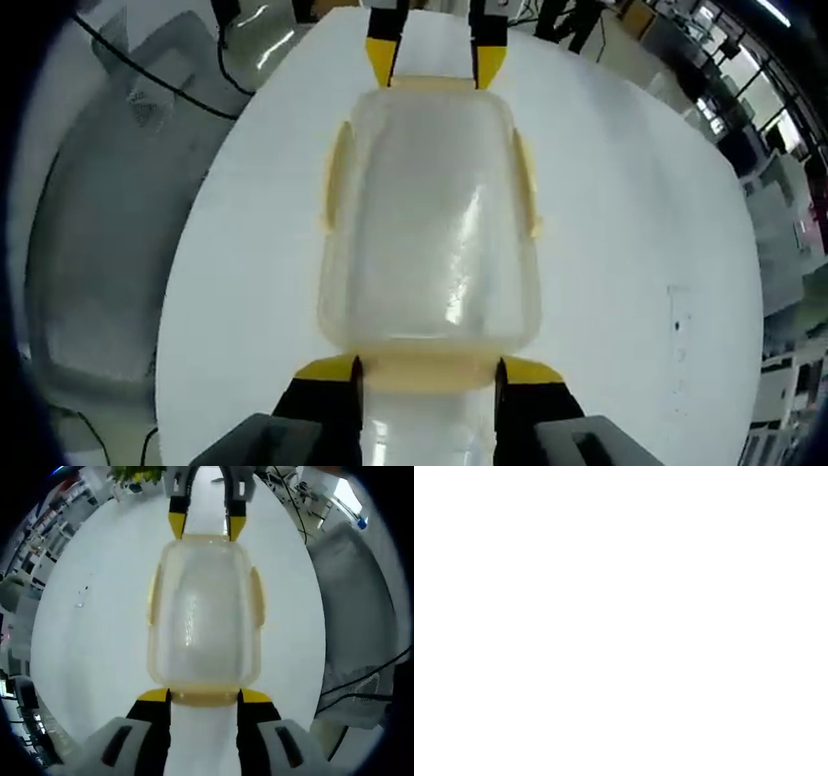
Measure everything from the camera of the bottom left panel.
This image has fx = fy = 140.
How far is the spot at pixel (94, 608) from me, looking through this camera? 246 mm
For this image, determine the depth of the white table located at (97, 627). 234 mm
Say the depth of the spot at pixel (132, 688). 203 mm
